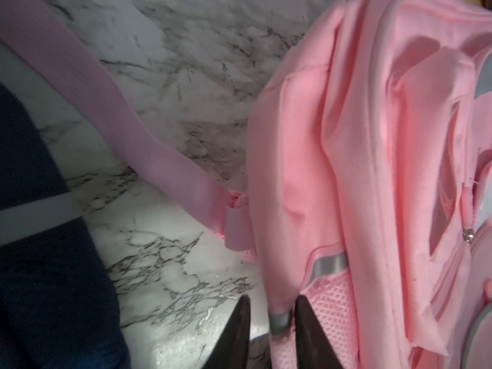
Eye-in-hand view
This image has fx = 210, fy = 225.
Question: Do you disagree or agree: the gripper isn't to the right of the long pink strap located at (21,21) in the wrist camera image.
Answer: Disagree.

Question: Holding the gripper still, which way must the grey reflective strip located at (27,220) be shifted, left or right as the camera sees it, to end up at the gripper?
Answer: Right.

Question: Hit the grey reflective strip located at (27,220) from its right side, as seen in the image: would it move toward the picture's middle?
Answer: No.

